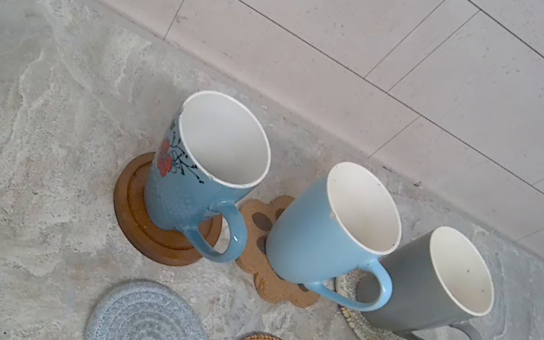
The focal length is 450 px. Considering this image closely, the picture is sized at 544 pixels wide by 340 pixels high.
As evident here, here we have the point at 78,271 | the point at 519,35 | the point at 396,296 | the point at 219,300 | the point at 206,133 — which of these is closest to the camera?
the point at 78,271

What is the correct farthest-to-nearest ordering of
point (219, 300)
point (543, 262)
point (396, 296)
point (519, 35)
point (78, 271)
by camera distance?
1. point (543, 262)
2. point (519, 35)
3. point (396, 296)
4. point (219, 300)
5. point (78, 271)

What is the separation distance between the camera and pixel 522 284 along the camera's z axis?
2.463 feet

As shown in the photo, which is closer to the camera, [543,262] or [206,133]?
[206,133]

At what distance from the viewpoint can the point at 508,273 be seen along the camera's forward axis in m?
0.743

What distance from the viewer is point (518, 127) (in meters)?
0.671

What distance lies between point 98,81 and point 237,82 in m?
0.211

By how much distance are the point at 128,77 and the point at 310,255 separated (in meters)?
0.259

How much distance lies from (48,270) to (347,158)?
0.423 meters

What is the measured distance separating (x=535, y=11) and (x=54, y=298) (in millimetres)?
545

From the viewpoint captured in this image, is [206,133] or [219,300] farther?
[219,300]

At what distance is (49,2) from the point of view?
1.519 feet

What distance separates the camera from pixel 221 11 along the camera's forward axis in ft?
1.817

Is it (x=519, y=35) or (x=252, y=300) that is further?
(x=519, y=35)

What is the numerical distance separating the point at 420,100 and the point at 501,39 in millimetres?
99

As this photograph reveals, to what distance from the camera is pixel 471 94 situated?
0.636 m

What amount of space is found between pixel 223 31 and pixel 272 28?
59mm

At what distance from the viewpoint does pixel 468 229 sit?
73.8 centimetres

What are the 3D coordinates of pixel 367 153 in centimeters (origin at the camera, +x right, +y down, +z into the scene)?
(12.8, -1.6, 71.2)

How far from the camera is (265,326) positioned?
427 millimetres

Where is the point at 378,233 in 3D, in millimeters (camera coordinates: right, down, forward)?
(89, 57, 431)

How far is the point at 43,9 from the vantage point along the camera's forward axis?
1.490ft

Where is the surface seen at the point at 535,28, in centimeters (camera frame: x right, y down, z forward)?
(26.3, -13.2, 57.4)
